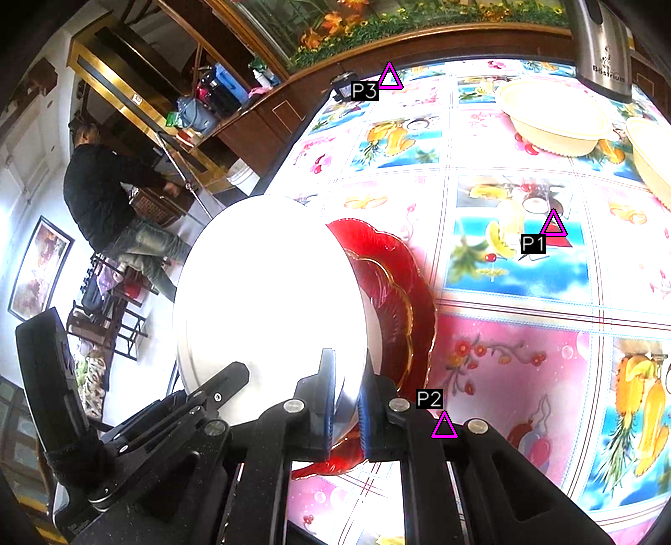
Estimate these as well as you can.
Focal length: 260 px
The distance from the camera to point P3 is 41.9 cm.
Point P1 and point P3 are 49.5 cm apart.
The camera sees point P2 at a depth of 7.4 cm.
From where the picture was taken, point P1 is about 15.9 cm away.
